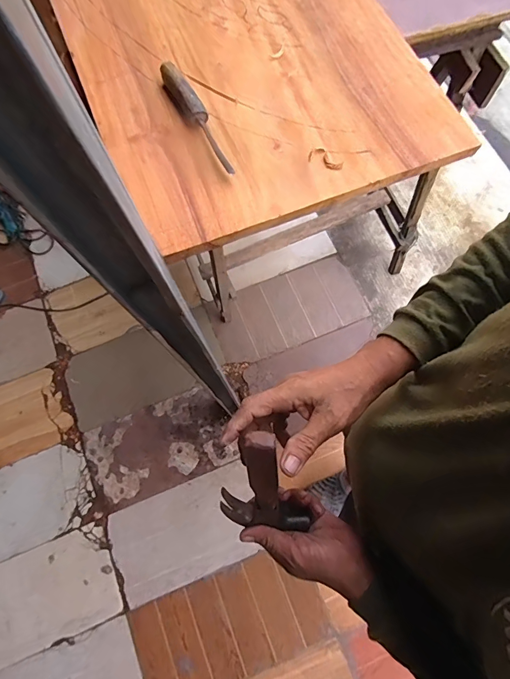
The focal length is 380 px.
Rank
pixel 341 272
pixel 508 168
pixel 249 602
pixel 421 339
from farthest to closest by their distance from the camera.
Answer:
pixel 508 168
pixel 341 272
pixel 249 602
pixel 421 339

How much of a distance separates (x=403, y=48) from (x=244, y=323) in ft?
3.24

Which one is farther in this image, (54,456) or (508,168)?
(508,168)

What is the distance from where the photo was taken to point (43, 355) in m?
1.48

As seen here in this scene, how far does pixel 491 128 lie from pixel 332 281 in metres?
1.42

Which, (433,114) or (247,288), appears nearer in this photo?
(433,114)

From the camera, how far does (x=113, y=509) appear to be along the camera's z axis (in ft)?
4.37

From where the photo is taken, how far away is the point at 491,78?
89.3cm

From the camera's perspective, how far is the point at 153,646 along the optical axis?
3.928ft

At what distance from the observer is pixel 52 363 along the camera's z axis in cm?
147.5

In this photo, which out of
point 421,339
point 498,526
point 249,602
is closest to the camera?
point 498,526

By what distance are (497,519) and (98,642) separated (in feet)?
4.77

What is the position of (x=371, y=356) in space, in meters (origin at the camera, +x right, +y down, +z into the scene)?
(0.120, 0.017, 0.390)

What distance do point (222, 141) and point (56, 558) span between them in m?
1.39

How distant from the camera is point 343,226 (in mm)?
1610

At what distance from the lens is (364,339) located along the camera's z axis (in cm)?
148.2

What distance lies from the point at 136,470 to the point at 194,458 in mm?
213

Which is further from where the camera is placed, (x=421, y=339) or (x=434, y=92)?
(x=434, y=92)

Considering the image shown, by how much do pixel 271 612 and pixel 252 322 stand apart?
3.270 feet

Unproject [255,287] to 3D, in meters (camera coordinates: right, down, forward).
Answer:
(0.003, -0.215, 1.546)

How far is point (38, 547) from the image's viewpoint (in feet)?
4.21

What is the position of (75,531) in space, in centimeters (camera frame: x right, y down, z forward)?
(-61.9, 66.5, 130.4)

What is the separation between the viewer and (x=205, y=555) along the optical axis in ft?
4.18
